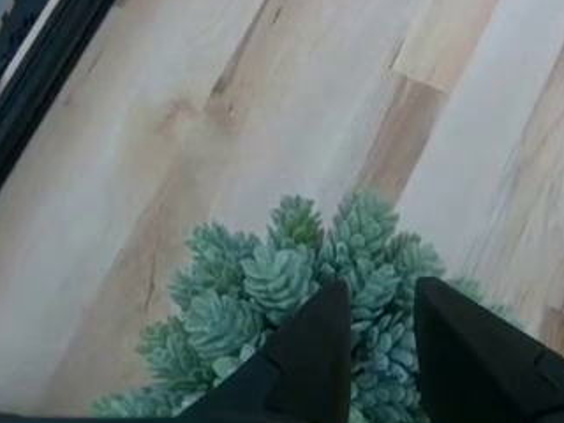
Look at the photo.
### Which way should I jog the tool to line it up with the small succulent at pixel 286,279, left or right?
Left, judging by the image.

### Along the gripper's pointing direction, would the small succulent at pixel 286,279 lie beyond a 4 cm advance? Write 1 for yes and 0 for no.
1

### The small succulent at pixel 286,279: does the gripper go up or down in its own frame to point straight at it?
Go down.

